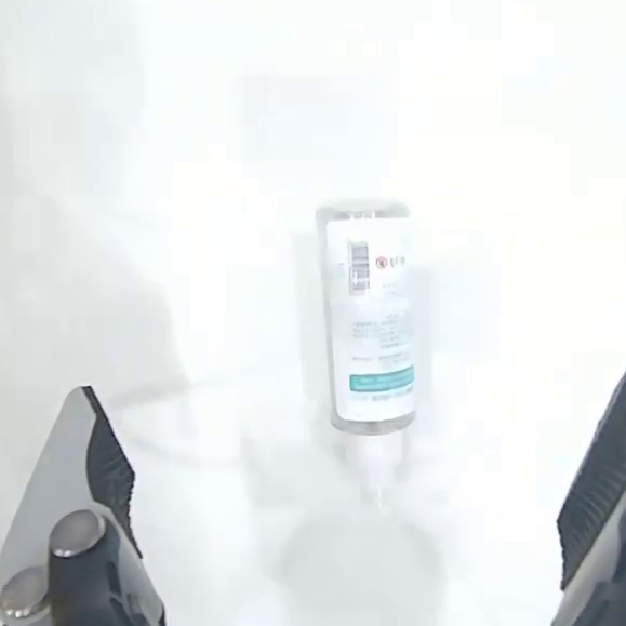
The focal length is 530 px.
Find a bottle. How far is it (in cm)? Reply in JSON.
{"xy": [365, 314], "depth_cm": 20.9}
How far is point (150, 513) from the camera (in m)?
0.285
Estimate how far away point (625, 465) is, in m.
0.084
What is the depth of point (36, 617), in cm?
7.3
